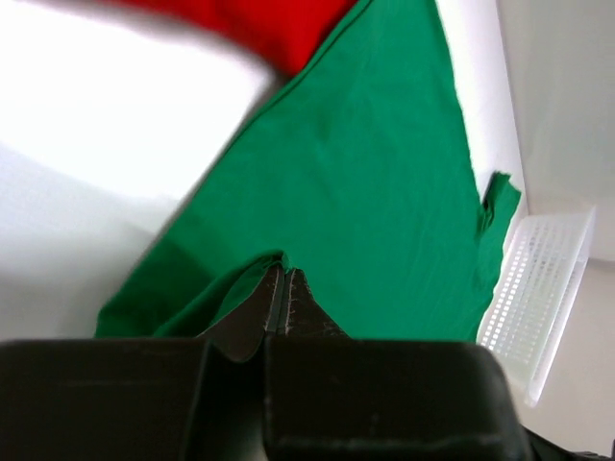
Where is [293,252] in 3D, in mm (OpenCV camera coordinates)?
(-4, 12, 252)

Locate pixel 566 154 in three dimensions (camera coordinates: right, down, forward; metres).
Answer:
(0.391, -0.118, 0.547)

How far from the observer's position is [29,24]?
0.13 metres

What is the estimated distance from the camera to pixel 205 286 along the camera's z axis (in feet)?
0.64

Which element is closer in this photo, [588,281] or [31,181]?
[31,181]

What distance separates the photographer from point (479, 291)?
1.960ft

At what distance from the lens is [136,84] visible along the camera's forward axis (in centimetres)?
15.7

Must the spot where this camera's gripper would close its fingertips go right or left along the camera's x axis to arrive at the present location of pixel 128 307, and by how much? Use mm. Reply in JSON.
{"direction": "left", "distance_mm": 72}

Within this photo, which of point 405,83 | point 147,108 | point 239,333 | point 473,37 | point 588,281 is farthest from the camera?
point 588,281

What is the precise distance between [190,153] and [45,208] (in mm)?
66

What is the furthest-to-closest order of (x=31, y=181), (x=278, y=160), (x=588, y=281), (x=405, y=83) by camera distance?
(x=588, y=281), (x=405, y=83), (x=278, y=160), (x=31, y=181)

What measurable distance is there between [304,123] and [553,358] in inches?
30.55

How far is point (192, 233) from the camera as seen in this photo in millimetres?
188

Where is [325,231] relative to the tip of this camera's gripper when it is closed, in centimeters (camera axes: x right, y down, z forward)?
(2.3, -1.8, 12.3)

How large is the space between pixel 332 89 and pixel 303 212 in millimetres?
79

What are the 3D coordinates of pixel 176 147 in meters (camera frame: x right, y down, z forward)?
(-0.058, -0.040, 0.175)

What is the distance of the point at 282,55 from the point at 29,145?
118 millimetres

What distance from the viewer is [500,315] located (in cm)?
66.4

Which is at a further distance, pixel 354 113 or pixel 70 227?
pixel 354 113

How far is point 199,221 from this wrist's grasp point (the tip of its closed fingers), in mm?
66

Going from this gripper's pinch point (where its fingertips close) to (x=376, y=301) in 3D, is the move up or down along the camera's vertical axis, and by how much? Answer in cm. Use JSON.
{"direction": "down", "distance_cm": 4.6}

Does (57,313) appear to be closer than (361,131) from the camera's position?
Yes

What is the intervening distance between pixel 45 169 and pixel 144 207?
42 mm

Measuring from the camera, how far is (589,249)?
0.76 m

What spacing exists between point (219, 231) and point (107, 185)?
0.203 feet

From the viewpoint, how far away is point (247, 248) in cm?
22.0

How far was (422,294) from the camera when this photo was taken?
43.5 cm
